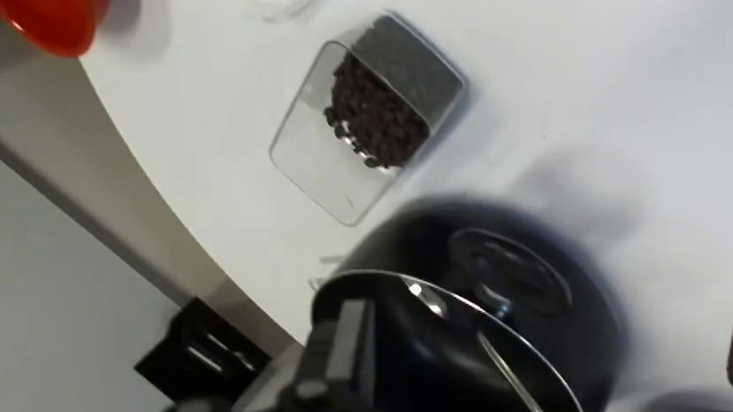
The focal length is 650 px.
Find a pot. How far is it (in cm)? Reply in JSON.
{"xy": [487, 390], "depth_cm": 63.8}
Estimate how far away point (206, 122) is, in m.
0.628
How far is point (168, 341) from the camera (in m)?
1.382
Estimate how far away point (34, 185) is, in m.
1.506
